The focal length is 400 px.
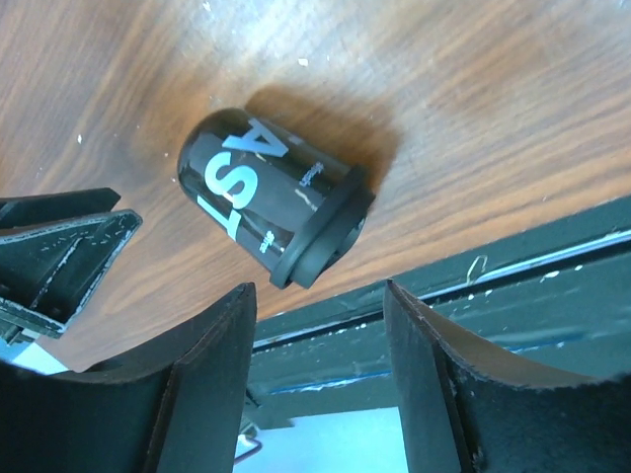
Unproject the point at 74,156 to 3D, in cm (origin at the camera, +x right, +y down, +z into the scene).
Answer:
(-20.9, -6.9, 34.8)

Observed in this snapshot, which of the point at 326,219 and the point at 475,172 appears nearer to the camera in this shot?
the point at 326,219

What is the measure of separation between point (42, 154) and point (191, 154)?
8.28 inches

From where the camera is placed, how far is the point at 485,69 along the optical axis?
0.205m

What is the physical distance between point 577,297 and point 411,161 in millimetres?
146

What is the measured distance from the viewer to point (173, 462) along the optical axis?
0.071 m

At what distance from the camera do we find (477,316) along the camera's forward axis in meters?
0.301

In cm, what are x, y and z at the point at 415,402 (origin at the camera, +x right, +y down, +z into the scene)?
(2.6, 4.3, 10.2)

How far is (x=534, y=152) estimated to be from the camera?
8.67 inches

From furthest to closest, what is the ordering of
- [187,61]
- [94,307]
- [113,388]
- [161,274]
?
[94,307] > [161,274] > [187,61] > [113,388]

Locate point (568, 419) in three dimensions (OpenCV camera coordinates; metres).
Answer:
(0.029, 0.021, 0.044)

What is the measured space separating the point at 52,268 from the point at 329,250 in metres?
0.163

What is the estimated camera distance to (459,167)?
0.787 feet

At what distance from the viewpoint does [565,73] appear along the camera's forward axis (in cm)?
19.4

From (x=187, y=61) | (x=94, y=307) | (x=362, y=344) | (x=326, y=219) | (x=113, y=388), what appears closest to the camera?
(x=113, y=388)

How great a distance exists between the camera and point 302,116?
255 mm

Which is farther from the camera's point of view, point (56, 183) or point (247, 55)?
point (56, 183)

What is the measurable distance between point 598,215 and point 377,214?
0.133 meters

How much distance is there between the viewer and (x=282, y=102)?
0.832 ft

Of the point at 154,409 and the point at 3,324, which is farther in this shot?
the point at 3,324

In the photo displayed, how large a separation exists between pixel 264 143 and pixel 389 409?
31.1cm

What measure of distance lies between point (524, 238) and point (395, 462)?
347 mm

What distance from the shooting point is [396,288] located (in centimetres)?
13.7
